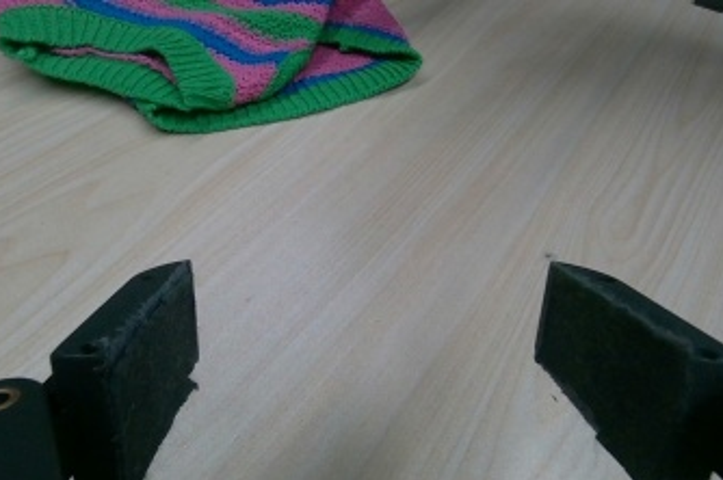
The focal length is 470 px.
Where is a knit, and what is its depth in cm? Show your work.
Pixel: (217, 63)
Endpoints: (29, 65), (418, 65)
Size in the image = 418 - 29 = 389 px
True size: about 19.1 cm
Distance from the camera = focal length * true size / size in the image = 470 * 19.1 / 389 = 23.1 cm
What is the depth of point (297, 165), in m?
0.208
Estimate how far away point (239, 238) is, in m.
0.182
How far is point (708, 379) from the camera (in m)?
0.061
